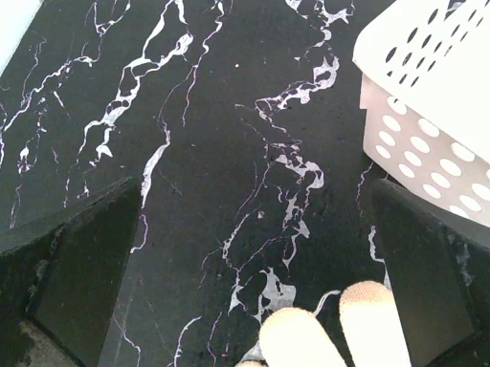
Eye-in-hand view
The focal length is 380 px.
whats the distance gripper tips -> the white glove seen at (x=295, y=340)
Use centimetres. A rough figure will do. Leave out the unit.
=> 8
